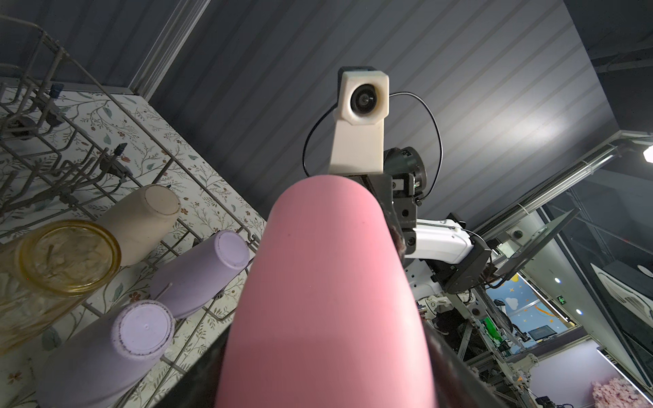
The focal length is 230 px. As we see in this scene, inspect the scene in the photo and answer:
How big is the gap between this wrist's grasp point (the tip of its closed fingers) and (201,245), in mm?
288

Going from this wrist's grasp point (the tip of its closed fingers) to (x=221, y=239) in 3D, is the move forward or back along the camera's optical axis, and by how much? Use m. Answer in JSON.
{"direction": "forward", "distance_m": 0.226}

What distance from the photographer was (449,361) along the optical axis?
74mm

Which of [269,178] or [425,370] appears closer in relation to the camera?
[425,370]

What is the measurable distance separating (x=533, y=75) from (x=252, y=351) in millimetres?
850

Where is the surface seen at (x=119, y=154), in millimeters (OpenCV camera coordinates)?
(-318, -72, 349)

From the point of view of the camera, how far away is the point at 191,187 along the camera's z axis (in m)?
0.584

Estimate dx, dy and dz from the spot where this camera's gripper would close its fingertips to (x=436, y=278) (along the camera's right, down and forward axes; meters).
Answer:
(0.210, 0.081, 0.341)

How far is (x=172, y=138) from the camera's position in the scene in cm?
63.7

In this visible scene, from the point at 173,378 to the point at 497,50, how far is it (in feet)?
2.689

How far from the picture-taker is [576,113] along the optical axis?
620 millimetres

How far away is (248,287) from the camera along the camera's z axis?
8.5cm

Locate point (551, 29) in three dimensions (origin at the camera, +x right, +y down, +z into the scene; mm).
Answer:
(551, -401, 561)

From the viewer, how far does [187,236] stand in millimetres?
488

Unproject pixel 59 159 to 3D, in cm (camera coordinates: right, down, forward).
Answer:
(-41.6, -6.5, 35.5)

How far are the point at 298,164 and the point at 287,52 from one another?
0.288 meters

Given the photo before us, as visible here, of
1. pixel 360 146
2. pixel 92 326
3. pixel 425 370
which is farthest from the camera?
pixel 92 326

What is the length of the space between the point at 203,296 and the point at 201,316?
118mm

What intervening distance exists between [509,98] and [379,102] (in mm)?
669

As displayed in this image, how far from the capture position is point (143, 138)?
1.827ft

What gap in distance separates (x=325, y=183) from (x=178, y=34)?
762 millimetres

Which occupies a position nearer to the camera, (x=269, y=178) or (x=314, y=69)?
(x=314, y=69)

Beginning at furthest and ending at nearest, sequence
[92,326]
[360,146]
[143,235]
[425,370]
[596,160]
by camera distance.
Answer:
[596,160] > [143,235] > [92,326] > [360,146] > [425,370]

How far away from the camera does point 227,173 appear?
29.73 inches

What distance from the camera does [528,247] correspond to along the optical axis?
63.9 centimetres

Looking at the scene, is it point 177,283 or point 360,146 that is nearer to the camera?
point 360,146

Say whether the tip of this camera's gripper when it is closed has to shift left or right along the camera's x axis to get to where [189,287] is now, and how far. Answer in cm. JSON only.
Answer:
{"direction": "left", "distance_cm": 18.7}
